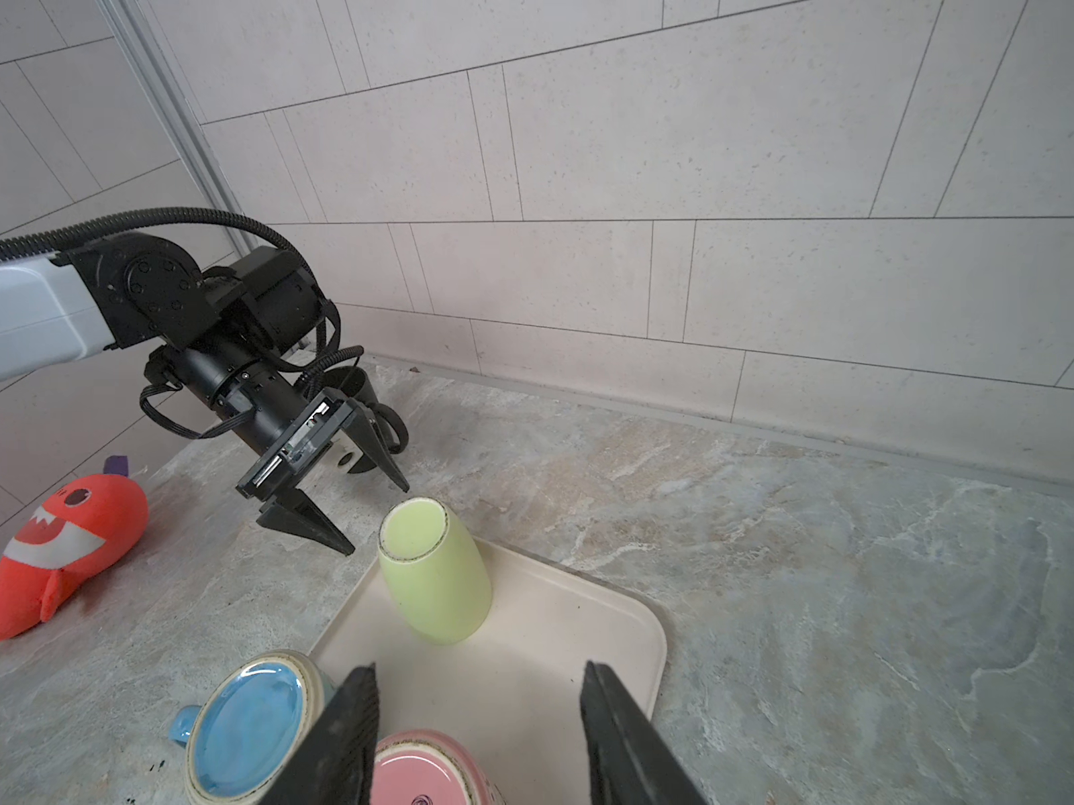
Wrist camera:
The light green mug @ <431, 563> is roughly 75 mm across.
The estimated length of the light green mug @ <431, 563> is 123 mm.
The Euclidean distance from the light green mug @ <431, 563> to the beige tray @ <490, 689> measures 113 mm.
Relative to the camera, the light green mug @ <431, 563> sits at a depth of 337 mm.
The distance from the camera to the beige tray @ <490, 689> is 361 mm.
